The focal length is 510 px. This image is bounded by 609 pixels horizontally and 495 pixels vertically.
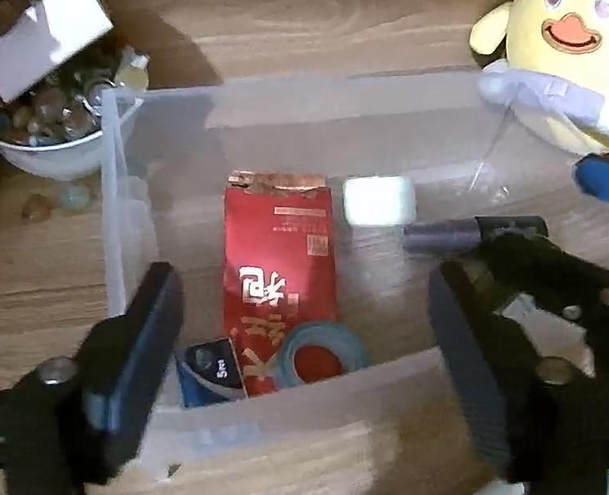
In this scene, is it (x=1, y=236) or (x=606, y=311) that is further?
(x=1, y=236)

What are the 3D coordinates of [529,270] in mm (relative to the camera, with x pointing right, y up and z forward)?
(70, -9, 147)

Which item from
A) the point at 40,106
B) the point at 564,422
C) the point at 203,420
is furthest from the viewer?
the point at 40,106

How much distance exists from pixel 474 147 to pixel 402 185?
0.074 meters

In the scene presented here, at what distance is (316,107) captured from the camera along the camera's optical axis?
26.1 centimetres

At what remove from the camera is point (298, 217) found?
0.252 meters

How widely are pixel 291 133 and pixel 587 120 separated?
0.639 ft

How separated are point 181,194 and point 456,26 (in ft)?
0.907

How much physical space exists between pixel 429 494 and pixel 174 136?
0.213 metres

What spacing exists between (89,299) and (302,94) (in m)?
0.152

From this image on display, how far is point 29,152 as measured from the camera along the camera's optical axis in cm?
22.7

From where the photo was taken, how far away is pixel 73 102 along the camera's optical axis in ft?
0.774

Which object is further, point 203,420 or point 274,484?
point 274,484

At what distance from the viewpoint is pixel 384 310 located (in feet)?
0.854

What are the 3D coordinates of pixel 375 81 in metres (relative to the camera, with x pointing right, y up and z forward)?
(0.039, 0.089, 0.259)

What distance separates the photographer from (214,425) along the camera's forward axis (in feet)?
0.463

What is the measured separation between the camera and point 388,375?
0.517 feet

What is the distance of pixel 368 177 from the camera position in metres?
0.316

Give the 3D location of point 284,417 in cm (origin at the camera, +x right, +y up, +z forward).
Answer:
(-0.7, -6.1, 17.1)

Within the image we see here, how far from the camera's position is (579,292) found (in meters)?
0.131

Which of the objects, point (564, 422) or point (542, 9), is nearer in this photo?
point (564, 422)

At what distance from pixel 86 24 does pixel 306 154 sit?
142 millimetres

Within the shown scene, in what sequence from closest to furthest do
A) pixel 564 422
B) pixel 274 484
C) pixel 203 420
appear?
pixel 564 422 < pixel 203 420 < pixel 274 484
